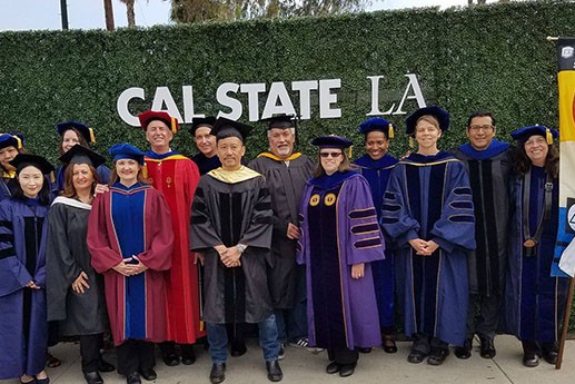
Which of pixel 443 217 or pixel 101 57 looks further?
pixel 101 57

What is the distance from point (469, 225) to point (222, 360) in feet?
7.07

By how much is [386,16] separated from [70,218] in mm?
3316

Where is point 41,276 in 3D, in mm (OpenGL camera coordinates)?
(-1788, -614, -3611)

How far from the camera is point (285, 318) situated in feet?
14.5

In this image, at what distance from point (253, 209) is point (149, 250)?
32.6 inches

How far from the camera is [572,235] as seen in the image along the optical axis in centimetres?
380

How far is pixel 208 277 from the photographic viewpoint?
376cm

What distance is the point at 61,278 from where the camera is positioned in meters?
3.60

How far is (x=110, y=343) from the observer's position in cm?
473

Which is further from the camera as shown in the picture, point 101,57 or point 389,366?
point 101,57

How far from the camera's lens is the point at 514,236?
13.5 feet

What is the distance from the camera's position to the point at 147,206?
376cm

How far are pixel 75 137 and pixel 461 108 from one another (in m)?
3.45

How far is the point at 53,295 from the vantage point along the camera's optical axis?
3.58 meters

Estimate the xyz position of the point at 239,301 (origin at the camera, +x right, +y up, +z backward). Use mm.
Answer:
(-356, -809, -3735)

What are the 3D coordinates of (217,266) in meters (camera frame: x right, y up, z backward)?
(-0.52, -0.55, -3.74)

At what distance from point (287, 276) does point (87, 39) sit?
3027 mm

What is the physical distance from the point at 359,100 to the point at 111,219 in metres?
2.56

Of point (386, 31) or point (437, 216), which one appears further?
point (386, 31)

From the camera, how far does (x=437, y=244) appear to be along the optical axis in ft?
13.1
